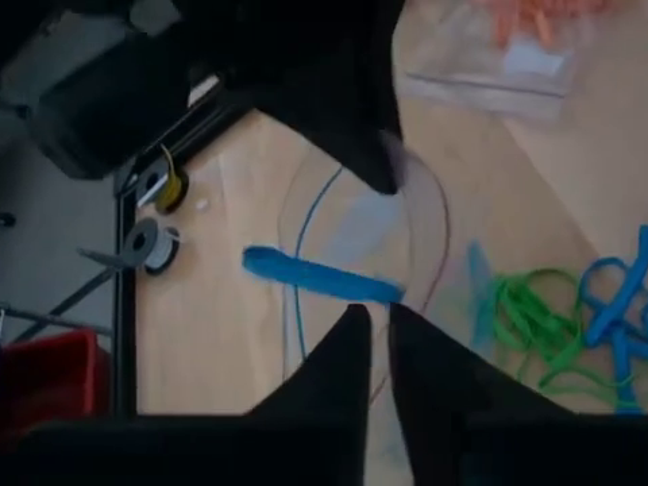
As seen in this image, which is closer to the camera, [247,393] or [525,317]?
[525,317]

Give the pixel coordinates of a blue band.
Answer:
(320,276)

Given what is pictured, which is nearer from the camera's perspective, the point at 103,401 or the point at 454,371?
the point at 454,371

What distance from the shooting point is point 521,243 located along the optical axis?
1.021ft

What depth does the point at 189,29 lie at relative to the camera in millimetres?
127

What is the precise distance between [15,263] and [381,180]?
9.919 feet

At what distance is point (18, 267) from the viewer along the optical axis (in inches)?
100.38

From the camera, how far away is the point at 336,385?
6.5 centimetres

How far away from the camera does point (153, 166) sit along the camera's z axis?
596mm

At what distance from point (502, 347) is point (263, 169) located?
1.089ft

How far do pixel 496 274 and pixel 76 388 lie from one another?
1.394 metres

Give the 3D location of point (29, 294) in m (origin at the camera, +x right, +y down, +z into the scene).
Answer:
(-1.547, 0.274, 2.351)

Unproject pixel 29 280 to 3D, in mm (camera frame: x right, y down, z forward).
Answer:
(-1587, 201, 2412)

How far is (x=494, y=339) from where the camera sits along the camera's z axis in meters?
0.298

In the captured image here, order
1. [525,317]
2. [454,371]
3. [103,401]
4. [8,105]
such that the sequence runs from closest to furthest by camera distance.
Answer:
[454,371], [525,317], [103,401], [8,105]

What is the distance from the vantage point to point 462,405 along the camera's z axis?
0.060 meters

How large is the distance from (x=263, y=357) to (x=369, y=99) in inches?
12.16

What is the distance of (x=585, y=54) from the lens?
1.095 ft
